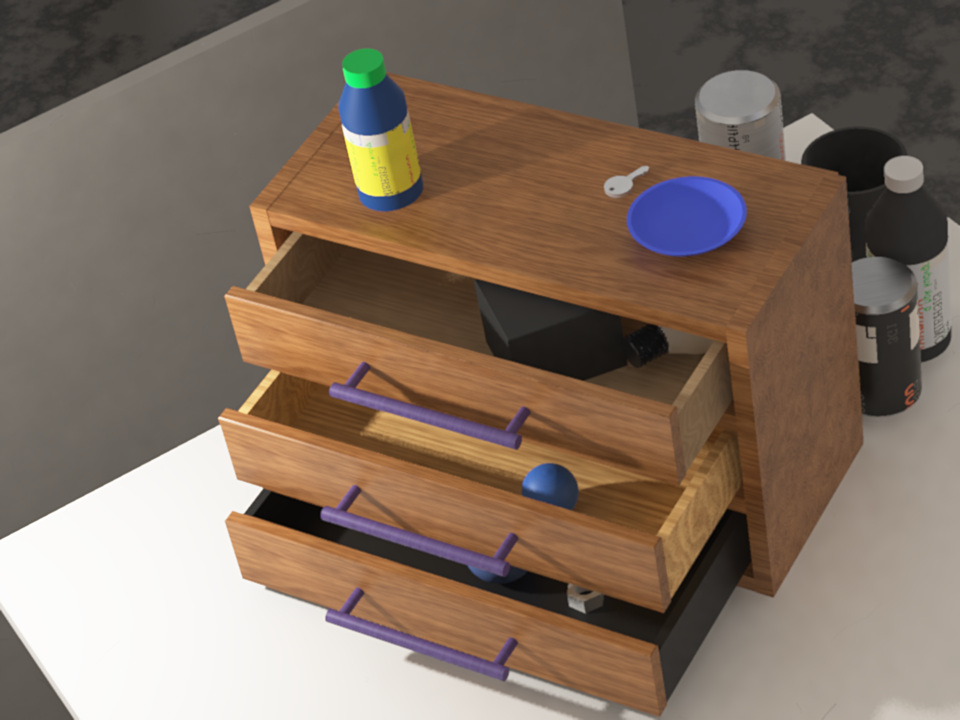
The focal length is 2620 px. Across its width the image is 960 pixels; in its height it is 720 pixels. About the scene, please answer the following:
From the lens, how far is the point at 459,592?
6.338 feet

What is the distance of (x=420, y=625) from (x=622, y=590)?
19.0 cm

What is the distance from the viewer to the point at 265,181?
2566mm

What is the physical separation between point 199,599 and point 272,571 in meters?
0.080

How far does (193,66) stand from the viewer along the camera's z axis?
244.4 centimetres

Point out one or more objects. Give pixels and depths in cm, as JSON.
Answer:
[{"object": "bottle", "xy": [378, 134], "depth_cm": 191.1}, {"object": "can", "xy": [887, 335], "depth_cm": 205.1}]

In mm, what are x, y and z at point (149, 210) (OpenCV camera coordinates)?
(-317, -143, 2509)

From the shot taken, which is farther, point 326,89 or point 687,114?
point 687,114

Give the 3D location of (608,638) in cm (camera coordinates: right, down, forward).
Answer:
(9.2, 20.0, 187.9)

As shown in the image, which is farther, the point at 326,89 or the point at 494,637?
the point at 326,89

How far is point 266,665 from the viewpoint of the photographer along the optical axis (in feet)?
6.634

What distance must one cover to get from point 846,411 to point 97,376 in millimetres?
859

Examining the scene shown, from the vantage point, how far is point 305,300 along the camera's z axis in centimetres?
203.0

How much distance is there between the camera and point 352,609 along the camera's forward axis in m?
1.982

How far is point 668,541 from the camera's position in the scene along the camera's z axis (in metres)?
1.843

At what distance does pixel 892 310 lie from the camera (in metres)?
2.035

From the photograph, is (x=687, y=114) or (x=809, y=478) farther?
(x=687, y=114)

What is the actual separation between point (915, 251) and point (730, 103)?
267mm
